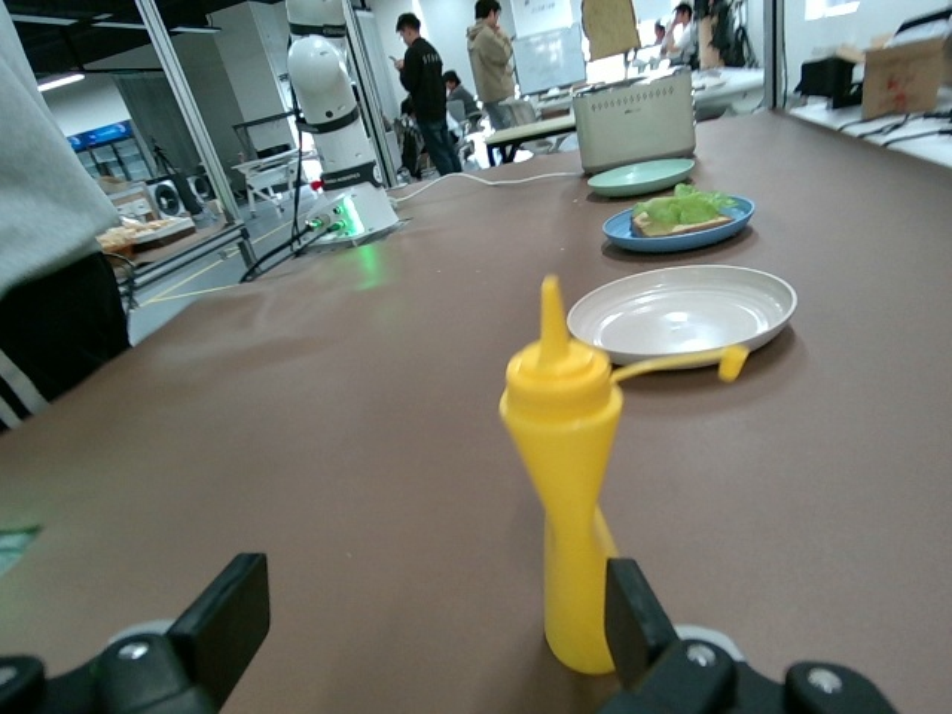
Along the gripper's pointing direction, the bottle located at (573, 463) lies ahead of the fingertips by four centimetres.
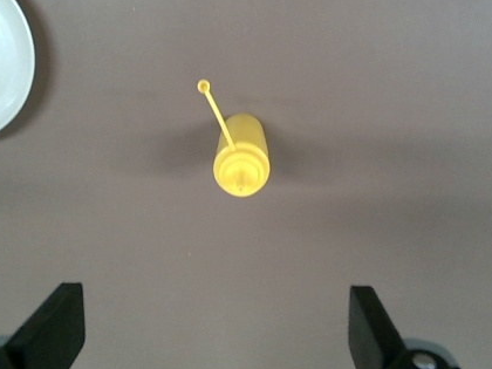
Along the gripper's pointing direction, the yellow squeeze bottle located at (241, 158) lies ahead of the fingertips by twenty-one centimetres.
